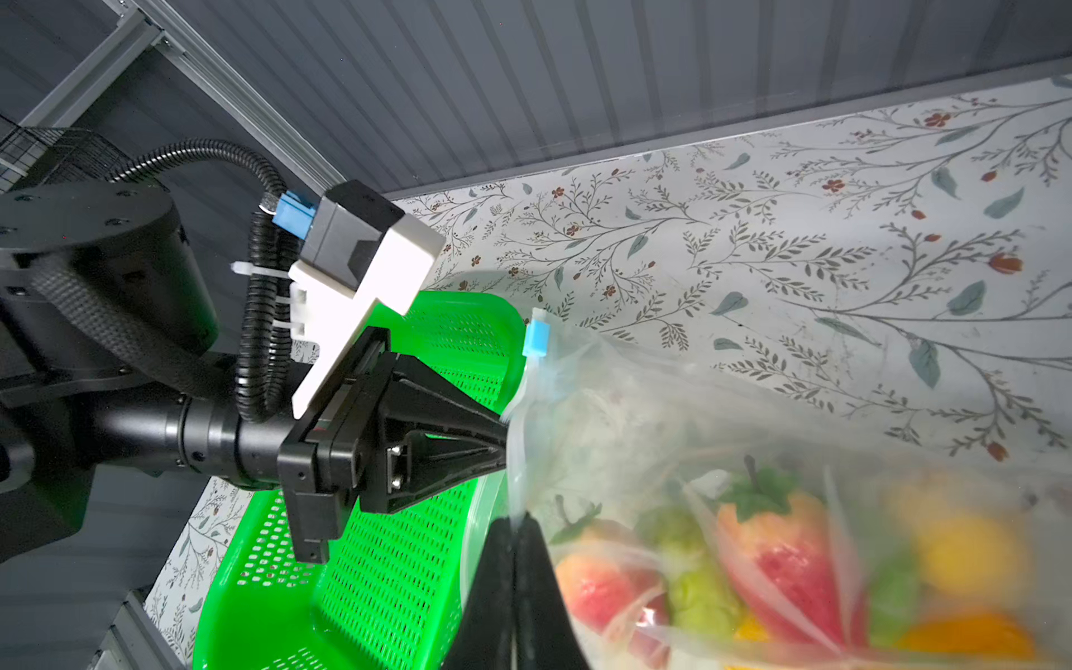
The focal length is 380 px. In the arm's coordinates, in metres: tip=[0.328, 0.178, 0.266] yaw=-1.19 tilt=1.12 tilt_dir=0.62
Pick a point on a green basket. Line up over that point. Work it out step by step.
Green basket: pixel (370, 610)
Where the gripper would land: (512, 541)
Gap right in the image ~ -0.286 m
Gap up in the image ~ -0.019 m
Image right, in the arm's axes = (cos(yaw), sin(yaw)) = (cos(-1.19), sin(-1.19)) = (0.372, -0.928)
Image up, in the arm's axes = (-sin(yaw), cos(yaw)) = (0.928, 0.372)
Move = gap right * image right + gap up * image up = -0.286 * (0.372, -0.928) + (-0.019) * (0.928, 0.372) = (-0.124, 0.258) m
New position = tip + move = (0.328, 0.178) + (-0.124, 0.258) = (0.204, 0.436) m
Length of the move = sqrt((-0.124)**2 + 0.258**2) = 0.286 m
Already lined up (within 0.02 m)? 0.286 >= 0.02, so no
